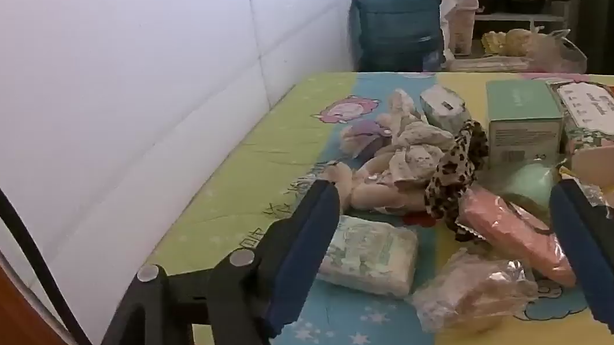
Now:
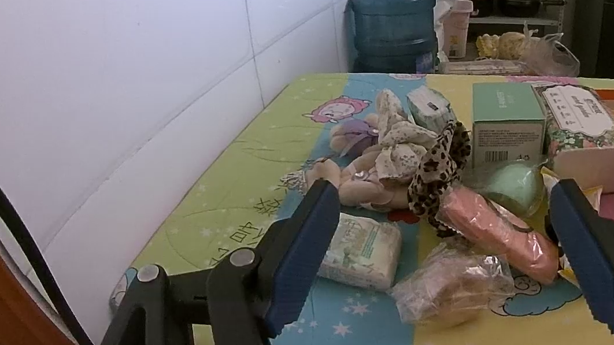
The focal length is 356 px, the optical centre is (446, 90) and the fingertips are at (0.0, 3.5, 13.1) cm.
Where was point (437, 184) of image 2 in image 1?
[456, 186]
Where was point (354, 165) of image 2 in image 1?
[366, 167]
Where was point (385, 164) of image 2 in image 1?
[399, 167]
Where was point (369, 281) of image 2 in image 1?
[387, 288]
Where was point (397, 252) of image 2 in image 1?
[415, 257]
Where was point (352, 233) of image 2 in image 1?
[368, 239]
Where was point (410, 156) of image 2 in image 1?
[425, 158]
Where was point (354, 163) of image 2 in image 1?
[367, 165]
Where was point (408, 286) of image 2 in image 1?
[429, 293]
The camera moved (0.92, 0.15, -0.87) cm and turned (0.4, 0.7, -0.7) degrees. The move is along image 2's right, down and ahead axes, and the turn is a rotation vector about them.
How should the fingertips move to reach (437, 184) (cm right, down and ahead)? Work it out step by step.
Match in image 1: (456, 186)
Lens distortion: small
Corrected for the turn = (456, 186) rotated by (-0.4, -0.7, 0.7) degrees = (450, 189)
Disparity in x = 450 - 437 = 13 px
Pixels from centre = 450 - 446 = 4 px
Depth = (focal length × move right - pixels from centre × move ahead) / disparity = (356 × 0.92 - 4 × (-0.87)) / 13 = (327.52 - (-3.48)) / 13 = 331 / 13 = 25.5 cm
Right of the camera = (x - centre x) × depth / focal length = (437 - 446) × 25.5 / 356 = -0.6 cm
Down from the camera = (y - centre y) × depth / focal length = (184 - 90) × 25.5 / 356 = 6.7 cm
From the fingertips = (right, down, depth) - fingertips = (-0.6, 6.7, 25.5) - (0.0, 3.5, 13.1) = (-0.6, 3.2, 12.4) cm
Would closing now pinch that exact spot? no
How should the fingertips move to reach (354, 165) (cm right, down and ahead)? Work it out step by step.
Match in image 1: (366, 167)
Lens distortion: small
Corrected for the turn = (366, 167) rotated by (-0.4, -0.7, 0.7) degrees = (360, 169)
Disparity in x = 360 - 354 = 6 px, too small to triangulate
Estimated depth ≈ 30.8 cm
Right of the camera ≈ -8.3 cm
Down from the camera ≈ 6.7 cm
From the fingertips = (right, down, depth) - fingertips = (-8.3, 6.7, 30.8) - (0.0, 3.5, 13.1) = (-8.3, 3.2, 17.7) cm
Would closing now pinch that exact spot? no
